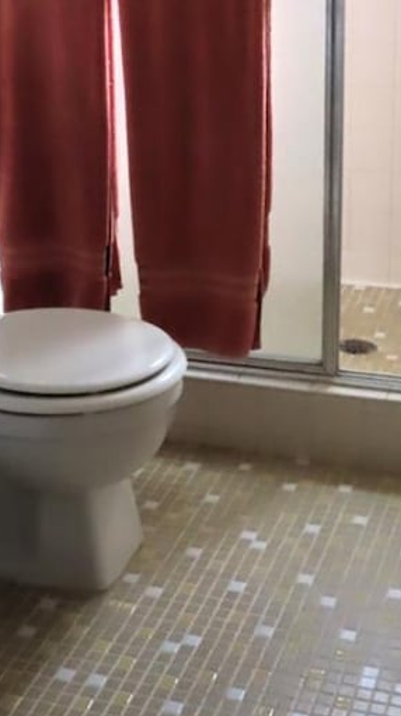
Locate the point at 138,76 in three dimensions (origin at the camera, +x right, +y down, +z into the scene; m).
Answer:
(-0.12, -0.54, 2.46)

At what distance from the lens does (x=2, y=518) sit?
2.28 m

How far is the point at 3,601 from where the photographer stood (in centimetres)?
225

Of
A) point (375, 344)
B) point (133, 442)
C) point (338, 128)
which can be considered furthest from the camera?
point (375, 344)

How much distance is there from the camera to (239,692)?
79.0 inches

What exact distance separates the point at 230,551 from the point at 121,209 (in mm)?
750

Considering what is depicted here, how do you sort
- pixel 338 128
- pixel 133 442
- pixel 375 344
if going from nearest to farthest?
pixel 133 442, pixel 338 128, pixel 375 344

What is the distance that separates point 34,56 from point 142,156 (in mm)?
290

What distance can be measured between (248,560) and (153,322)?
0.55 metres

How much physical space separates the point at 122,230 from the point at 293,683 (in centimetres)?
105

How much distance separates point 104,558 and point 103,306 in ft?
2.00

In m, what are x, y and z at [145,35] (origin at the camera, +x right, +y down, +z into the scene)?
(-0.11, -0.61, 2.42)

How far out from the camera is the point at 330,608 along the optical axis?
2204 millimetres

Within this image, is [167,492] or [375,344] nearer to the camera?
[167,492]

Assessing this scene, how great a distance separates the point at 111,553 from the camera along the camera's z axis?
2273mm

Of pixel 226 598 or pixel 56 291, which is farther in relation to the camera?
pixel 56 291

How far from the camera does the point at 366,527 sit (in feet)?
8.03

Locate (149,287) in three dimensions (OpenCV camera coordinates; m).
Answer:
(-0.10, -0.14, 2.61)

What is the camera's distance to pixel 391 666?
2.05 m

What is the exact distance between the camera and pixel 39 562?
2274 mm

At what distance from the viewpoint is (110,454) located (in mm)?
2104

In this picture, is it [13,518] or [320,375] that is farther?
[320,375]

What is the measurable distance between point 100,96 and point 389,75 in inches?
40.6
